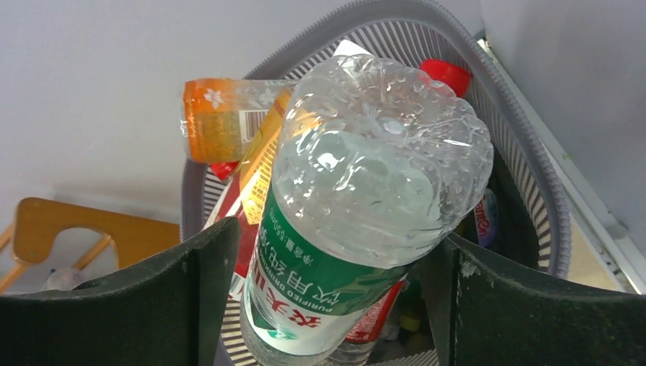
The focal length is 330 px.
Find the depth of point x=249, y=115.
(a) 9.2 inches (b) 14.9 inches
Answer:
(a)
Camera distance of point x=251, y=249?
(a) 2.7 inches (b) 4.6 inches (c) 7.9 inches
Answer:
(c)
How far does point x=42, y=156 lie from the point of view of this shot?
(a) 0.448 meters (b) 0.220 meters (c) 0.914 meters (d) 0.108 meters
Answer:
(a)
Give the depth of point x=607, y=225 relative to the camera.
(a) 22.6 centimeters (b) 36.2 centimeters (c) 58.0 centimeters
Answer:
(b)
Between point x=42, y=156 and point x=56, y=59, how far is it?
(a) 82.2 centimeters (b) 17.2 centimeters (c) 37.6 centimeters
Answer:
(b)
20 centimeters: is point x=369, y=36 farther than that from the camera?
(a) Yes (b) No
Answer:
(a)
